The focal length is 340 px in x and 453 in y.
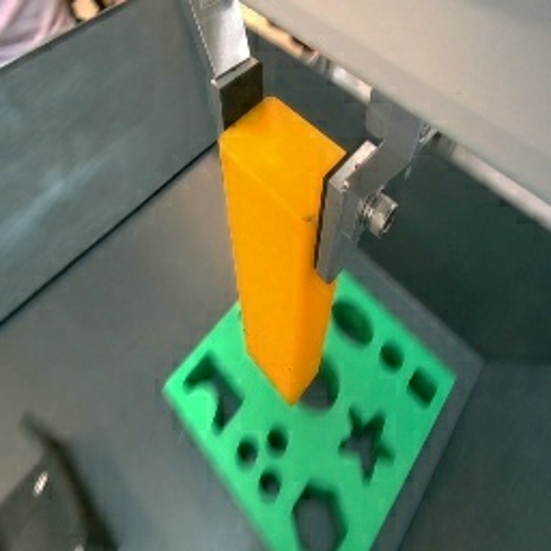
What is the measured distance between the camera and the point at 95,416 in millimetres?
403

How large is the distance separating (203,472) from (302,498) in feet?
0.367

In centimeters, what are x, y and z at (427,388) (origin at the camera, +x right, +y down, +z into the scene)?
(17.9, 9.6, 37.7)

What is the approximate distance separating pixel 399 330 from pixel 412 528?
0.157m

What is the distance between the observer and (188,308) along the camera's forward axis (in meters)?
0.465

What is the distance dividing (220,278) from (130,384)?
0.158 metres

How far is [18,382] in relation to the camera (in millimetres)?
422

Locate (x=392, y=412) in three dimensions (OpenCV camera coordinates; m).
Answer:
(0.131, 0.109, 0.353)

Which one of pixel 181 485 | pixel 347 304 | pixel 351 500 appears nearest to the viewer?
pixel 351 500

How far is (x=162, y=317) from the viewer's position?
1.508ft

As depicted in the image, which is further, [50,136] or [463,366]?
[50,136]

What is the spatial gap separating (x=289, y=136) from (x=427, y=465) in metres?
0.357

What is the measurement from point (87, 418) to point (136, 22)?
1.488 ft

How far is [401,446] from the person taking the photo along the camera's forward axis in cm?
33.9

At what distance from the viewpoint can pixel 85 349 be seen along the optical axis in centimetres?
44.0

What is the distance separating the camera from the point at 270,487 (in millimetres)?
352

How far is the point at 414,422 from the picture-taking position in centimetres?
34.8

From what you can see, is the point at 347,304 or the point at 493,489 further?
the point at 347,304

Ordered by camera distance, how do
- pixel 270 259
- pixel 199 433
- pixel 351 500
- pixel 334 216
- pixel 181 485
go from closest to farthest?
pixel 334 216, pixel 270 259, pixel 351 500, pixel 199 433, pixel 181 485

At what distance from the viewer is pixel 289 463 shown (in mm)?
333

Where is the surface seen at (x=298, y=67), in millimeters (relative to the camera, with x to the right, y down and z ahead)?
(40, -218, 469)

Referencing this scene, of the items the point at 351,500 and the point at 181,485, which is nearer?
the point at 351,500

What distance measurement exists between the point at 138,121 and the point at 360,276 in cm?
39.3
